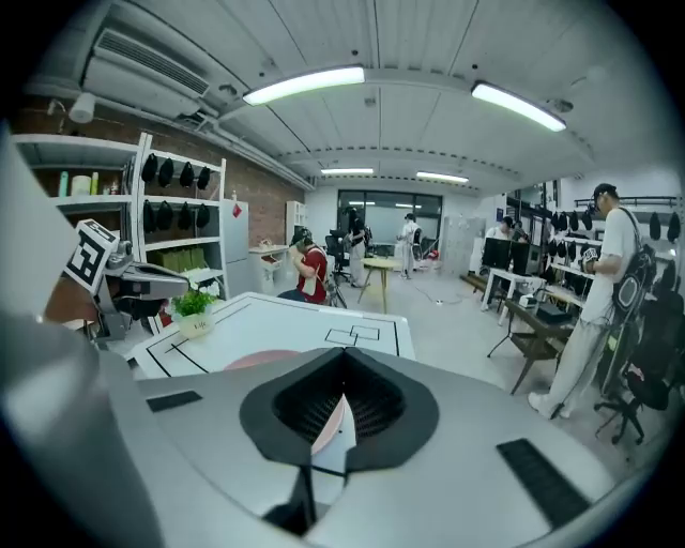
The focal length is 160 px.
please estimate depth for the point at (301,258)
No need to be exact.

68 in

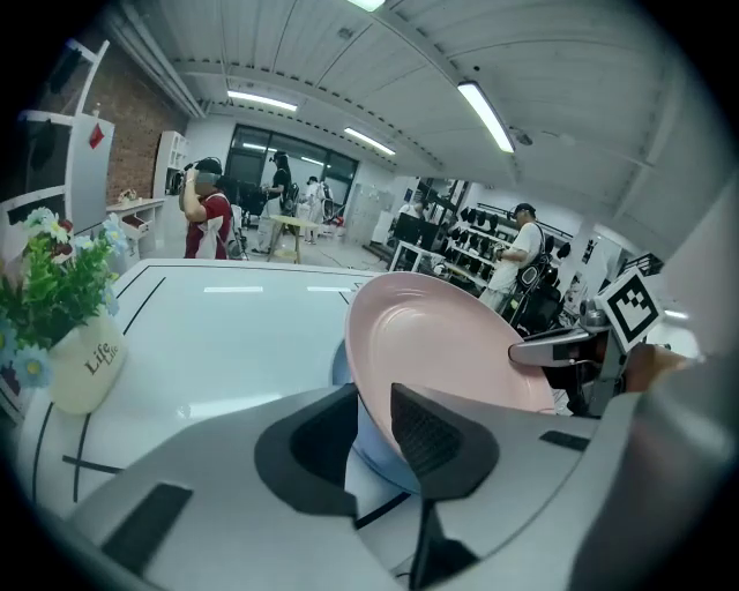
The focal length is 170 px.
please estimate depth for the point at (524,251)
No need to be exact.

49 in

